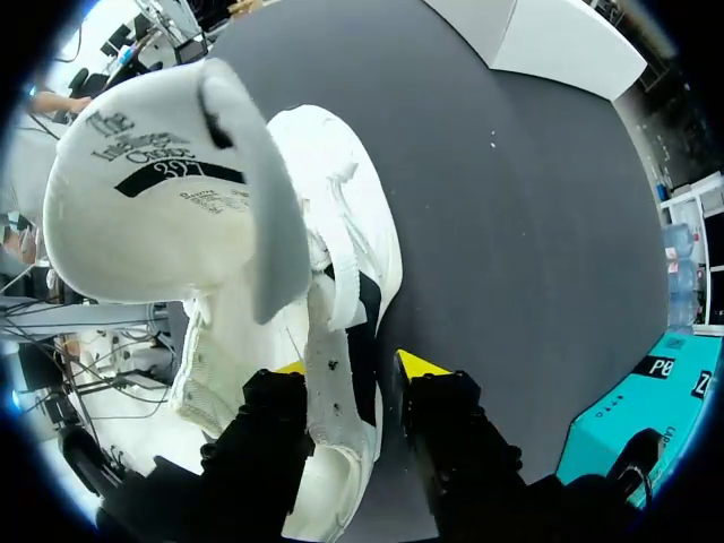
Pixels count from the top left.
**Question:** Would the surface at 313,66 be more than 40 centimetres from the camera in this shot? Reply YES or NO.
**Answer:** NO

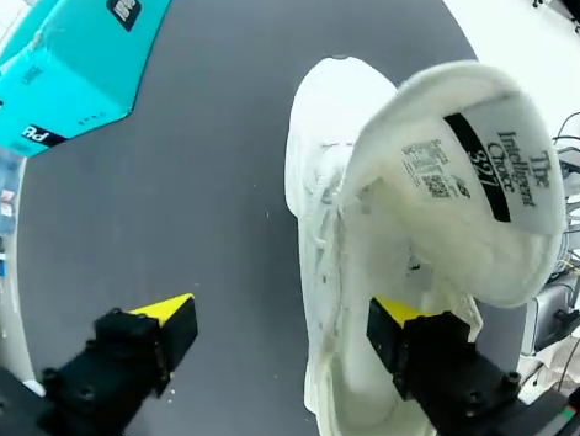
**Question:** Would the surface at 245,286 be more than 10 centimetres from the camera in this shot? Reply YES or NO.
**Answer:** YES

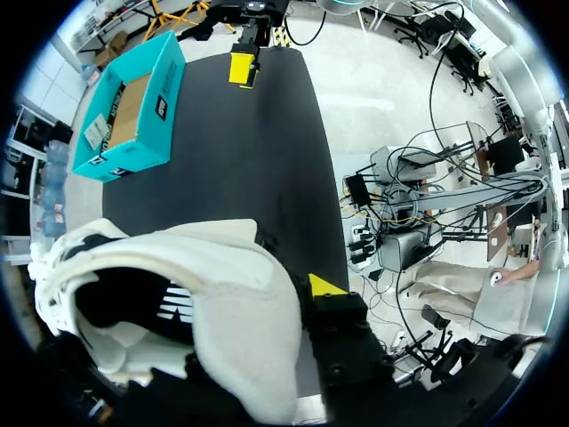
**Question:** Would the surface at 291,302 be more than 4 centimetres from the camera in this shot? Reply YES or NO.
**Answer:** YES

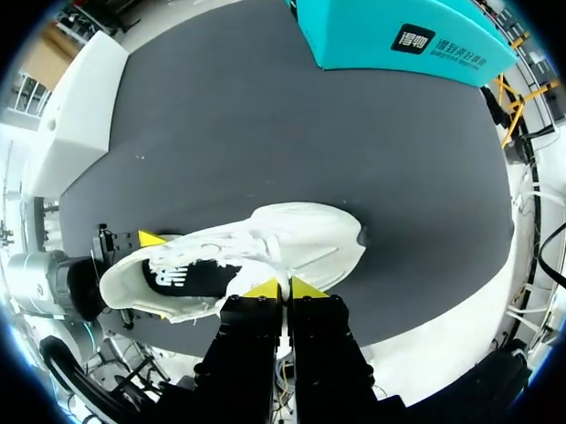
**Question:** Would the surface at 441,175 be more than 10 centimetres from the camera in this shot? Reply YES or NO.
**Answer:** YES

